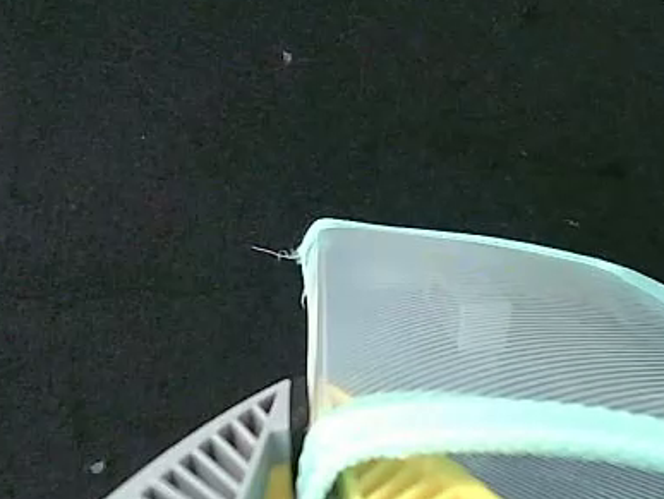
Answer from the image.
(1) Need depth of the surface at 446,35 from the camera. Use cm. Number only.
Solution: 33.6
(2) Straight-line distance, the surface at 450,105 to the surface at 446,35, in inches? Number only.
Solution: 1.3
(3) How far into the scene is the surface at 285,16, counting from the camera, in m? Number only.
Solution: 0.333
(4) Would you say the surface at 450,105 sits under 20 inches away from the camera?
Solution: yes
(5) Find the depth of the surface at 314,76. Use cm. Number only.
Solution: 32.4
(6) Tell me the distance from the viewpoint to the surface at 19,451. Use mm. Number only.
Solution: 265
